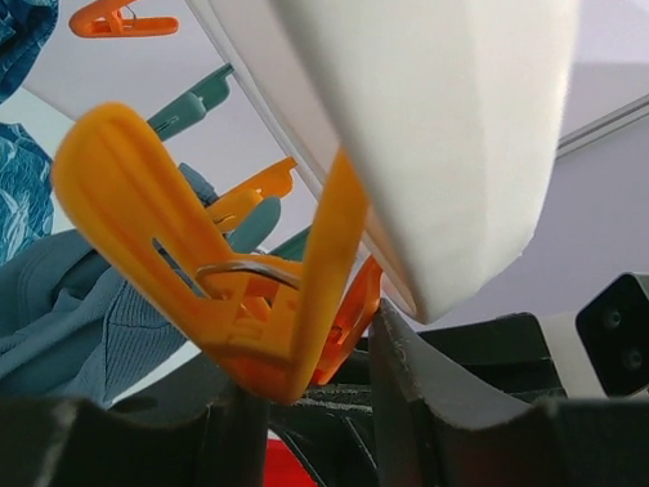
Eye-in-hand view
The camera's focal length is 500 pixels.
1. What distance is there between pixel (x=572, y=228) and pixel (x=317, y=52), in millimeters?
935 millimeters.
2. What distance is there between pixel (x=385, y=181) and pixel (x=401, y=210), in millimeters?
8 millimeters.
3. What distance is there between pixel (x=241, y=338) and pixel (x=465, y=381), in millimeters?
38 millimeters.
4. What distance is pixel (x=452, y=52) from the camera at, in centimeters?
6.1 centimeters.
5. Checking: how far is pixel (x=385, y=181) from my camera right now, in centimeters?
7.1 centimeters.
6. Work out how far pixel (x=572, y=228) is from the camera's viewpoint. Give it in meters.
0.892 meters.
